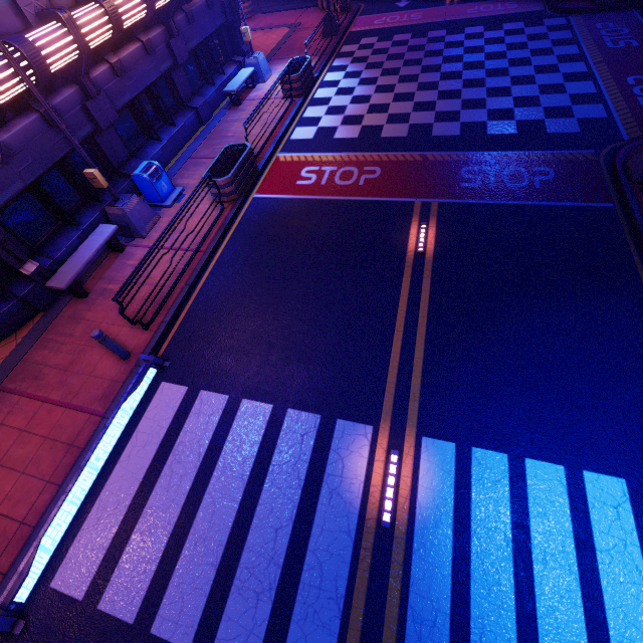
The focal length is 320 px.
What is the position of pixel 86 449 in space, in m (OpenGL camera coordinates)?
(-4.77, -2.60, -6.53)

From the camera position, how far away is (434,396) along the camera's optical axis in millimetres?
6285

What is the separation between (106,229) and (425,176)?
993 centimetres

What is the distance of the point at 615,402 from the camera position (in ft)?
18.9

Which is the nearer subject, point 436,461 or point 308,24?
point 436,461

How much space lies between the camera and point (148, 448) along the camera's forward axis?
6555 millimetres

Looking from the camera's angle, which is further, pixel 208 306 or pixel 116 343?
pixel 208 306

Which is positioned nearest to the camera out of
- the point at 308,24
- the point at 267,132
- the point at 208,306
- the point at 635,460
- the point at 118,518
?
the point at 635,460

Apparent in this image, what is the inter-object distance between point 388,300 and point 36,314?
31.8 ft

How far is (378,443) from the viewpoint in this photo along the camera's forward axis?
5949mm

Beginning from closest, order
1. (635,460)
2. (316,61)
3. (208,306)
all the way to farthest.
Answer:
(635,460) < (208,306) < (316,61)

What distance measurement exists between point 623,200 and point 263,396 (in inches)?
409

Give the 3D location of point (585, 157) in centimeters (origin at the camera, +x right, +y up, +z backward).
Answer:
(791, 493, -965)

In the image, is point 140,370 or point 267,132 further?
point 267,132

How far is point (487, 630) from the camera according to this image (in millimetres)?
4383

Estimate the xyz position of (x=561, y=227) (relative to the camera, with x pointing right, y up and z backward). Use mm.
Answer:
(6137, 2406, -8234)

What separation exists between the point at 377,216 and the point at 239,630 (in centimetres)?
949

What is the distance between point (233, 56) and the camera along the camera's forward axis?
16.6 meters

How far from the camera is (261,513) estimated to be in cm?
558

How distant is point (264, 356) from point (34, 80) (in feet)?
28.5

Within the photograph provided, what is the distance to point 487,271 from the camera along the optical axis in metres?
7.79

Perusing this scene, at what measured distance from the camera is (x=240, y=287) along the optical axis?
872 cm

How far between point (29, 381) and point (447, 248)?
35.7 feet
